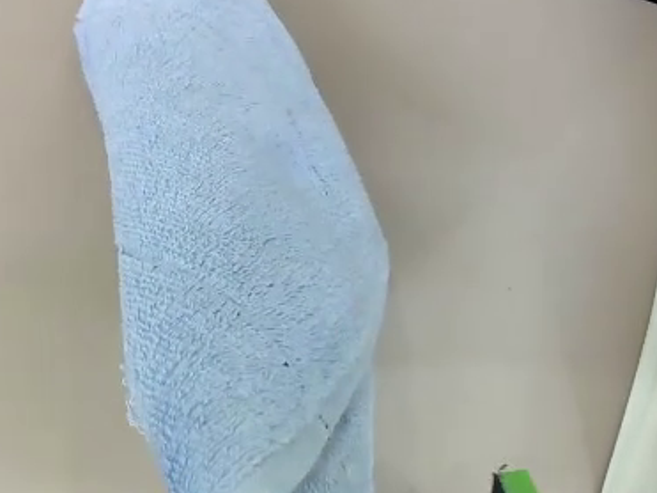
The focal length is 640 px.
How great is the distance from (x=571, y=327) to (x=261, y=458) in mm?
218

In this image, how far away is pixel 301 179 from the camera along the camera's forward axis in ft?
0.56

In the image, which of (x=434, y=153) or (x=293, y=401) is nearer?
(x=293, y=401)

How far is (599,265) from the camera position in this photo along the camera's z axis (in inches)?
11.45

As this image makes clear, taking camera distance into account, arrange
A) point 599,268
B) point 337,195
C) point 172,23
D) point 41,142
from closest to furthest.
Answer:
point 337,195 → point 172,23 → point 41,142 → point 599,268

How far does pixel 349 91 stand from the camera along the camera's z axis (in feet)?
0.89

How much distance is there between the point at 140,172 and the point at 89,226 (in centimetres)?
12.3

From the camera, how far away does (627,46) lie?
27.0 centimetres

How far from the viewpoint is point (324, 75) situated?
0.885 ft

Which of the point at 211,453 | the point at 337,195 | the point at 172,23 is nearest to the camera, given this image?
the point at 211,453

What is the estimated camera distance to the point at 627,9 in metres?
0.27

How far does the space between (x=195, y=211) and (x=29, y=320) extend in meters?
0.17

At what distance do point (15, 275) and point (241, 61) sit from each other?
16.6 centimetres

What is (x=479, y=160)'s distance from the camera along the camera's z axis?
279 mm

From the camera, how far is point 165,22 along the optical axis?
0.20 metres

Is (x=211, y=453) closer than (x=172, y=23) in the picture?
Yes

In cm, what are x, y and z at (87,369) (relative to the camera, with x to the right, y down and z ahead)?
(-11.7, 5.9, 29.3)

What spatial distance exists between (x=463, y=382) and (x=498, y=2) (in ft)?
0.58

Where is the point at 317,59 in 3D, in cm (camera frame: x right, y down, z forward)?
(-0.3, -8.0, 26.8)

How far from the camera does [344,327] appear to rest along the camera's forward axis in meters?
0.14

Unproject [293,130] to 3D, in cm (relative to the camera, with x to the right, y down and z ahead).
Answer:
(-1.0, -3.3, 18.2)

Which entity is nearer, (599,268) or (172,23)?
(172,23)
